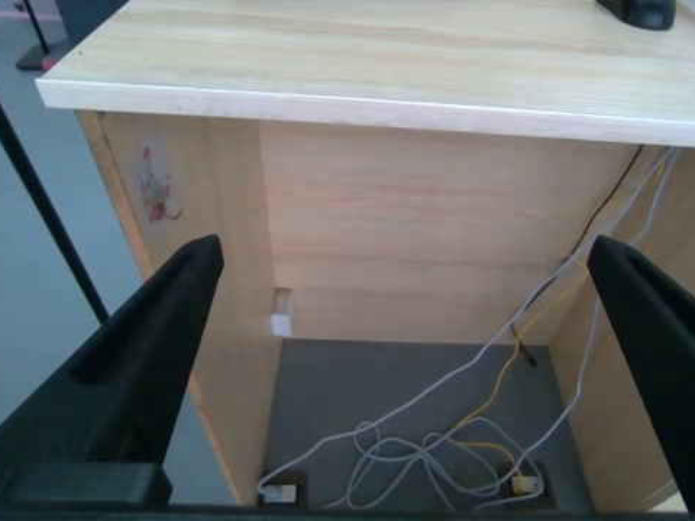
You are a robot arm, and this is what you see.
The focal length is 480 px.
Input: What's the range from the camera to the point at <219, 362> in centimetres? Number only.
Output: 69.3
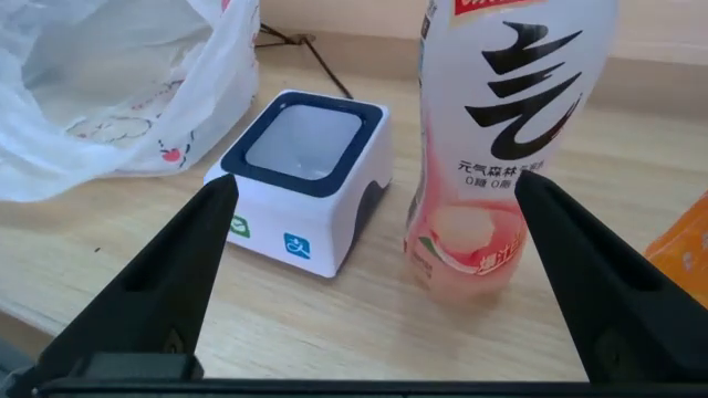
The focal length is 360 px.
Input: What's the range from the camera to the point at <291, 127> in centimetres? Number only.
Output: 25.7
